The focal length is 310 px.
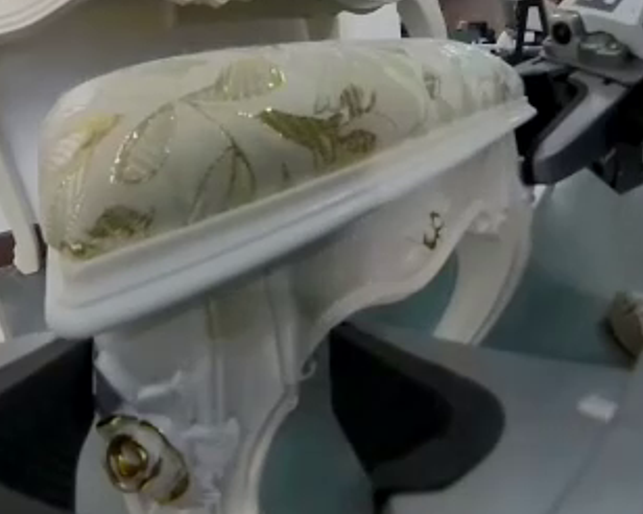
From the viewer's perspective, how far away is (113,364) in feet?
0.225

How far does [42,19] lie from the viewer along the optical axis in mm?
185

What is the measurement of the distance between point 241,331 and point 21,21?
0.393 metres

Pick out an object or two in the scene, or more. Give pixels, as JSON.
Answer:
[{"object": "carved leg", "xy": [174, 448]}]

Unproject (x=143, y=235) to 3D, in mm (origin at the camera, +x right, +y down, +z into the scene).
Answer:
(-36, -3, 58)

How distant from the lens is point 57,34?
384 millimetres

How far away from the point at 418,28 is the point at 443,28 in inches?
2.35

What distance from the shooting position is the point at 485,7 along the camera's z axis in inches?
163.44

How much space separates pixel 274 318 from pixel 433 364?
40mm

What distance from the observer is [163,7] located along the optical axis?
470mm

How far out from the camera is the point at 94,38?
441 mm

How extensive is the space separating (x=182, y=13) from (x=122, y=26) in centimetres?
14.5

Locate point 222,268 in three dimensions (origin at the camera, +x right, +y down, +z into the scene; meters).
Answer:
(-0.021, 0.003, 0.066)

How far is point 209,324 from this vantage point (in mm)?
75

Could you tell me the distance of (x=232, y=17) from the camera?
0.591 meters
